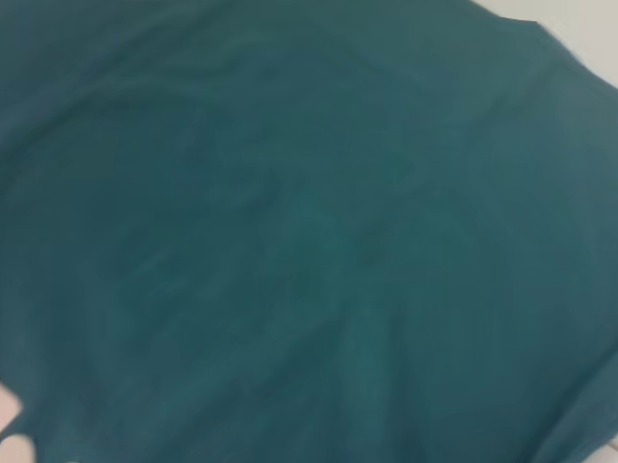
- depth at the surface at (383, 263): 32.9cm
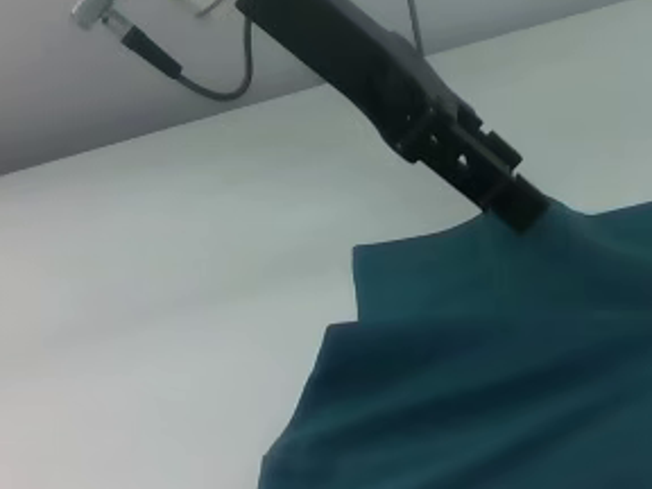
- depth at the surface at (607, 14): 82.7cm
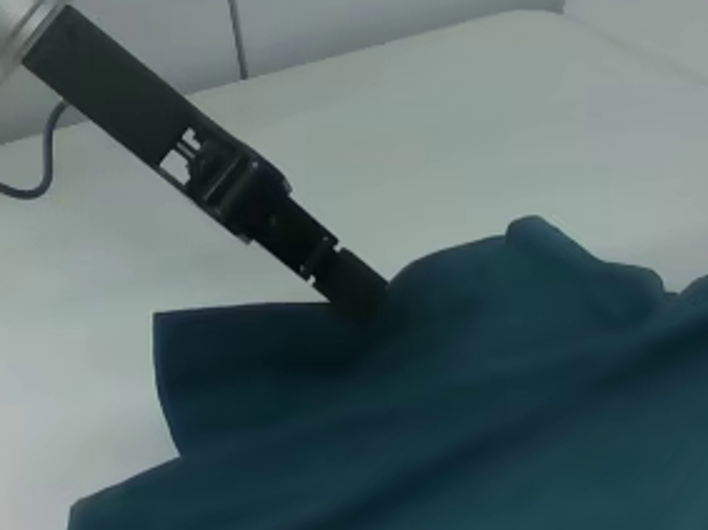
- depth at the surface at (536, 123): 71.0cm
